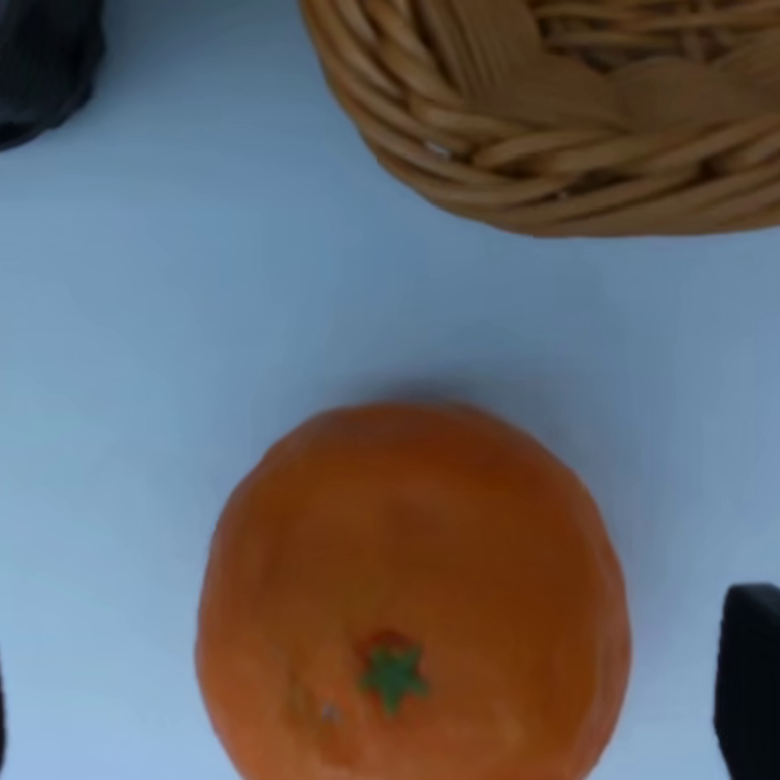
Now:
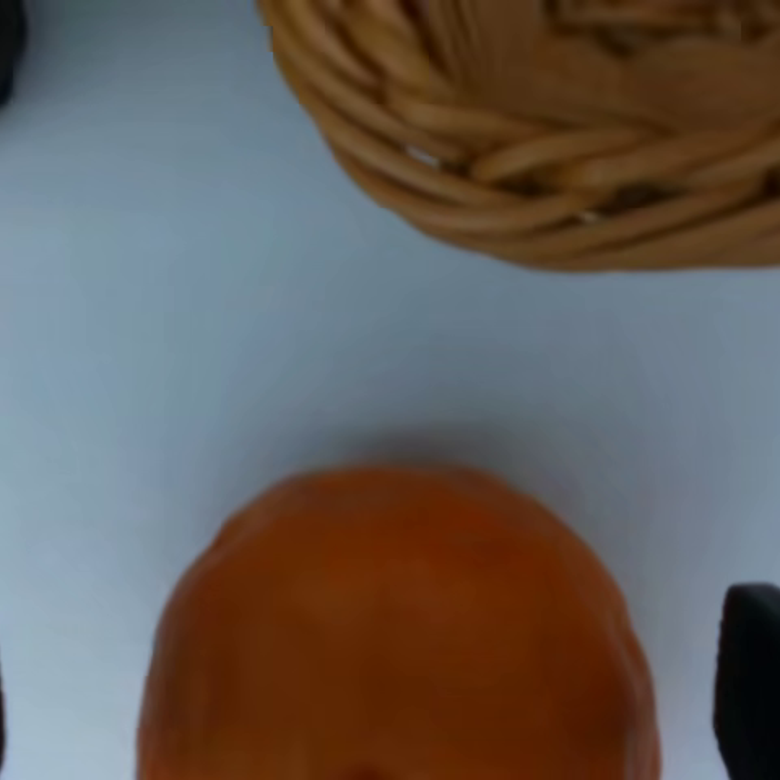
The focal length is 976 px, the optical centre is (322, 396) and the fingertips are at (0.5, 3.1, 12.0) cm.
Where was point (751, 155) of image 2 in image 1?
[691, 148]
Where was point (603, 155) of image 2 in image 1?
[574, 147]
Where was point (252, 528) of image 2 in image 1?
[291, 451]
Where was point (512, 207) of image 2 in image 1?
[503, 186]
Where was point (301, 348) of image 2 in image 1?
[332, 310]
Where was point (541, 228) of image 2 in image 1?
[526, 202]
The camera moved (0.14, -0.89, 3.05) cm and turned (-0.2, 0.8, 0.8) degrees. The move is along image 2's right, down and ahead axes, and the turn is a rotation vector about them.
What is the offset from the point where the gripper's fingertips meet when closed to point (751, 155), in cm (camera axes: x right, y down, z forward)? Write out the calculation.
In image 1: (691, 148)
Lens distortion: small
Without the rotation = (691, 148) rotated by (0.2, -0.8, -0.8) degrees = (672, 141)
Shift in x = 672 - 751 = -79 px
Pixels from centre = 672 - 322 = 350 px
Depth = (focal length * move right - pixels from centre * move ahead) / shift = (976 * 0.14 - 350 * 3.05) / (-79) = (136.64 - 1067.5) / (-79) = -930.86 / (-79) = 11.8 cm
Right of the camera = (x - centre x) * depth / focal length = (751 - 322) * 11.8 / 976 = 5.2 cm
Down from the camera = (y - centre y) * depth / focal length = (155 - 396) * 11.8 / 976 = -2.9 cm
From the fingertips = (right, down, depth) - fingertips = (5.2, -2.9, 11.8) - (0.5, 3.1, 12.0) = (4.7, -6.0, -0.2) cm
Between the fingers? no
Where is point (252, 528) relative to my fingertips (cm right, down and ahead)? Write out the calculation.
In image 1: (291, 451)
Lens distortion: small
Without the rotation = (291, 451) rotated by (0.2, -0.8, -0.8) degrees = (278, 448)
Shift in y = 448 - 528 = -80 px
Pixels from centre = 448 - 396 = 52 px
Depth = (focal length * move down - pixels from centre * move ahead) / shift = (976 * (-0.89) - 52 * 3.05) / (-80) = (-868.64 - 158.6) / (-80) = -1027.24 / (-80) = 12.8 cm
Right of the camera = (x - centre x) * depth / focal length = (252 - 322) * 12.8 / 976 = -0.9 cm
Down from the camera = (y - centre y) * depth / focal length = (528 - 396) * 12.8 / 976 = 1.7 cm
From the fingertips = (right, down, depth) - fingertips = (-0.9, 1.7, 12.8) - (0.5, 3.1, 12.0) = (-1.4, -1.4, 0.8) cm
Between the fingers? maybe
